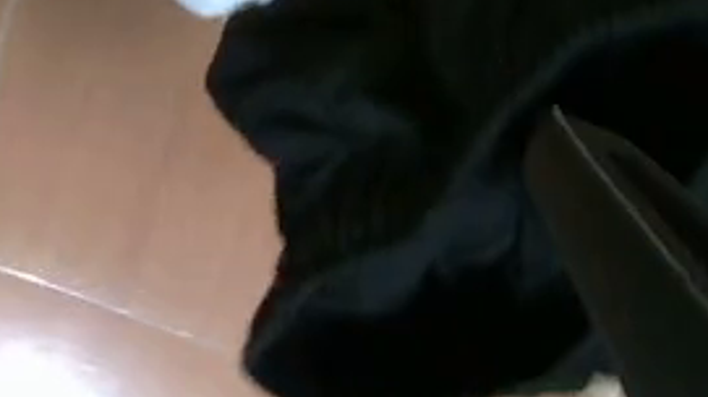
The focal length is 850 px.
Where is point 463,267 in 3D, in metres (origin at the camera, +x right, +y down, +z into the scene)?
(0.039, 0.026, 0.337)

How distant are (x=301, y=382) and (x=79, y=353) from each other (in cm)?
33.6

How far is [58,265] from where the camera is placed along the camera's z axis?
64.9cm

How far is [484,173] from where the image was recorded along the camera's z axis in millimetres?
286

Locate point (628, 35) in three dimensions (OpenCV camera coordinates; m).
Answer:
(0.076, -0.047, 0.265)

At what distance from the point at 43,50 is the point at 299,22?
36.2cm

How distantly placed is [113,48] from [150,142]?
78 millimetres

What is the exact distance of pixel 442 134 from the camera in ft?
0.966

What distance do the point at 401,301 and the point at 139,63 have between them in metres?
0.362

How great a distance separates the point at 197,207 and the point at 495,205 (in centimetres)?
39.7

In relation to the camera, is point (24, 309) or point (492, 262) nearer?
point (492, 262)

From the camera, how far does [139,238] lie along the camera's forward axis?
26.01 inches

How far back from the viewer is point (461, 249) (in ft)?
1.074

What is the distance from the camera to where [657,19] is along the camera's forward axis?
0.262 m

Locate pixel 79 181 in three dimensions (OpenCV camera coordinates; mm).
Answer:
(-214, -13, 642)

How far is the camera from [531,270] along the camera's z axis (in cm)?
32.8

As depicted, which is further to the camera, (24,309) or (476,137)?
(24,309)

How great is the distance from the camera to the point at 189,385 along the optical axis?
0.689 m

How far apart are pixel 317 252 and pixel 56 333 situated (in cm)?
41.3

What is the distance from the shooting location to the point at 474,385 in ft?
1.144
